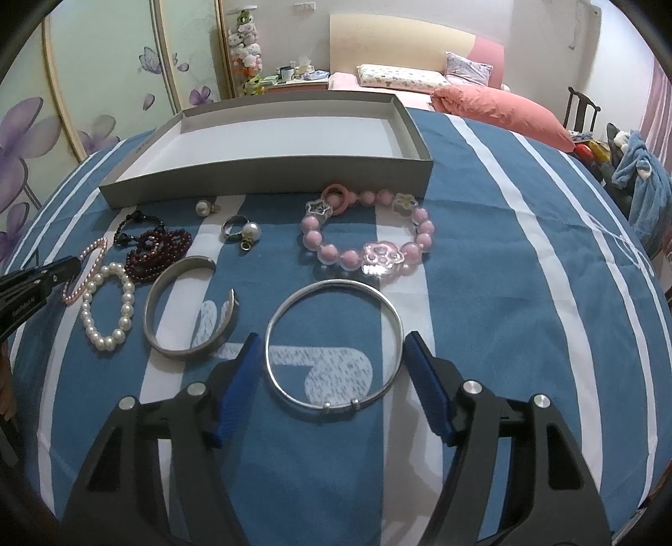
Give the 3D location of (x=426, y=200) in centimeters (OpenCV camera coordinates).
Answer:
(7.3, -5.8, 18.9)

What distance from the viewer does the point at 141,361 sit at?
11.3 cm

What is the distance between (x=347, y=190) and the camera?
7.21 inches

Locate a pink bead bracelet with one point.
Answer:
[369, 234]

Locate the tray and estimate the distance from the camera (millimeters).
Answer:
[269, 184], 185 millimeters

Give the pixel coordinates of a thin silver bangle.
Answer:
(333, 348)

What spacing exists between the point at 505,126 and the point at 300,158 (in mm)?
1152

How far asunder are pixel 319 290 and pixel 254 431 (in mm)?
82

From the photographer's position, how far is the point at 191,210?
0.615ft

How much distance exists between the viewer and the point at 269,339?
0.125 metres

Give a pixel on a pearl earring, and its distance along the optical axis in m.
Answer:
(204,206), 0.177 m

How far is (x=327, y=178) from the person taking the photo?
178 millimetres

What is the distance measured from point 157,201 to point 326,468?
25.0cm

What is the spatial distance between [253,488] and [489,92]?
143.6 centimetres

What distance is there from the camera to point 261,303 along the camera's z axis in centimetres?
13.7

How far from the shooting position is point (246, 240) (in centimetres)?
15.7

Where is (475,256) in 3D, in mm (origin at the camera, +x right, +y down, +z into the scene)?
(95, -11, 155)

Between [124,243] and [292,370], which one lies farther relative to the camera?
[124,243]

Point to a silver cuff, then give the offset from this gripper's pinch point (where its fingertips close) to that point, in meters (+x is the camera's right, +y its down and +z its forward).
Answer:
(188, 306), offset (-0.088, -0.017, 0.006)

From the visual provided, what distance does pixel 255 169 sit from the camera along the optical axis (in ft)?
0.566

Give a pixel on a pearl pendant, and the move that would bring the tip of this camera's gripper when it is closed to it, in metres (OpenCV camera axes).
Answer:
[250, 233], offset (-0.054, -0.062, 0.028)

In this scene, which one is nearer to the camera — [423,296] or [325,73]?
[423,296]

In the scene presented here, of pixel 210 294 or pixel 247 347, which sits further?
pixel 210 294
